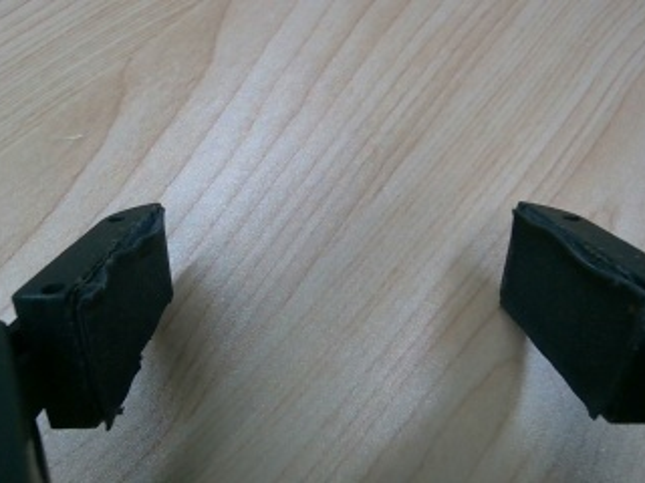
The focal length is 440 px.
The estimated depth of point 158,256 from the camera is 8.8 centimeters.
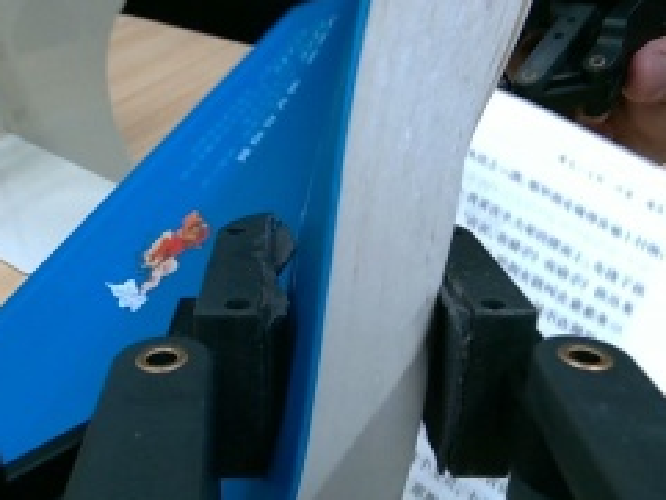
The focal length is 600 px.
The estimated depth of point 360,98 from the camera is 8.2 centimeters.
